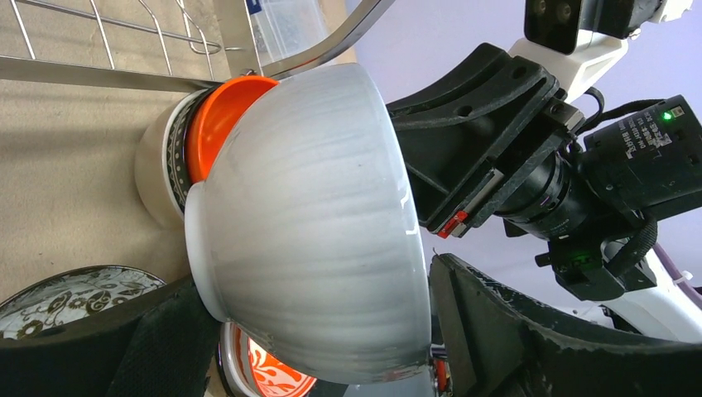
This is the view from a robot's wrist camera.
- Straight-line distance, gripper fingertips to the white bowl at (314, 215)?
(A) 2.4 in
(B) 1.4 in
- A
